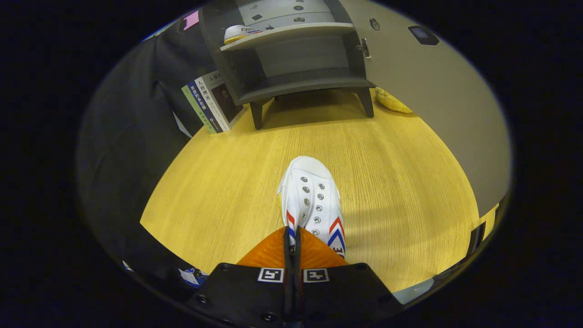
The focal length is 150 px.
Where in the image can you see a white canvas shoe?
(312, 191)

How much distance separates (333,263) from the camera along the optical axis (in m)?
0.079

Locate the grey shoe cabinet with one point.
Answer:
(296, 82)

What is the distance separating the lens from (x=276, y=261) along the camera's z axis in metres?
0.082

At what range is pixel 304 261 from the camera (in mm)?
82

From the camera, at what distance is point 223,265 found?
6.3cm

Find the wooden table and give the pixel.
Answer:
(400,182)

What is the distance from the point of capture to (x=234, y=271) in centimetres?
5.9
